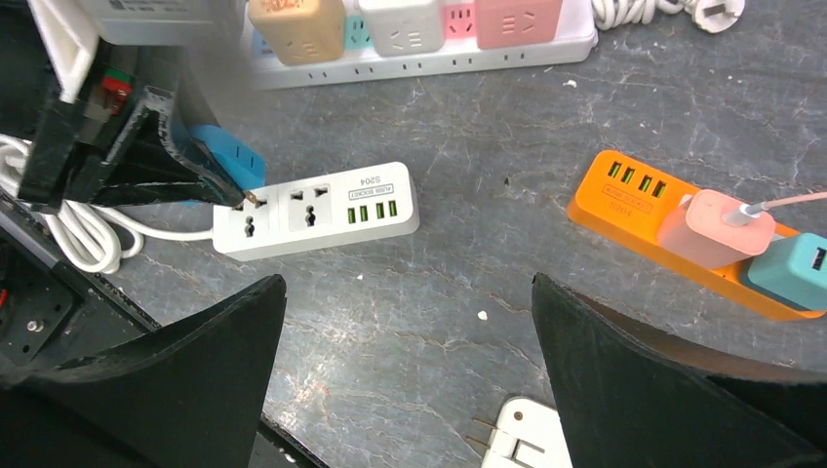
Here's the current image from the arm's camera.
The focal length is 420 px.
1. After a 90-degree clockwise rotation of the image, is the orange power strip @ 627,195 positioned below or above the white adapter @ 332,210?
Below
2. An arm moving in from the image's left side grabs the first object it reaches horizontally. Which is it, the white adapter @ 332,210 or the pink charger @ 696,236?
The white adapter
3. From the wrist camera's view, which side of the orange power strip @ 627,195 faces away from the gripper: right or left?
Right
